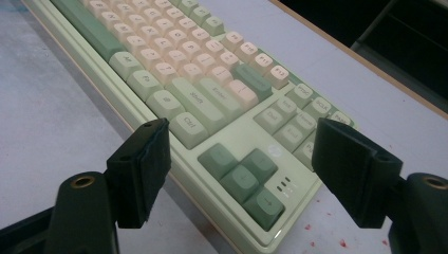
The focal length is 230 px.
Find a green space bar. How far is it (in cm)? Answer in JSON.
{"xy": [91, 29], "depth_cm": 17.8}
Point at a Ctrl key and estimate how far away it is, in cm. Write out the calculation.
Position in the image: (188, 129)
Endpoints: (176, 116), (200, 142)
Size in pixels = √((200 - 176)² + (142 - 116)²) = 35 px
True size ≈ 2.2 cm
Distance from the camera = focal length × true size / size in pixels = 230 × 2.2 / 35 = 14.5 cm
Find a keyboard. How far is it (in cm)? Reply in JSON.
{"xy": [173, 68], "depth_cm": 18.1}
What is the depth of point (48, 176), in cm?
12.8
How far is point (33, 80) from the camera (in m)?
0.164
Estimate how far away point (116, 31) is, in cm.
18.5
